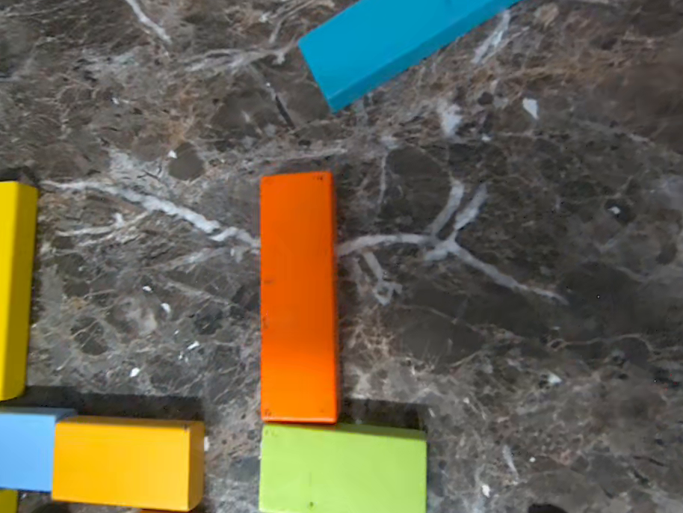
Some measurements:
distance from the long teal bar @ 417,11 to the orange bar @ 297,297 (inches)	4.5
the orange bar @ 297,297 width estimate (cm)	2.9
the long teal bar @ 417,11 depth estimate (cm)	19.8
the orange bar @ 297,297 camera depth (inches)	7.6
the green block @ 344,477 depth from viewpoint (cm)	18.0
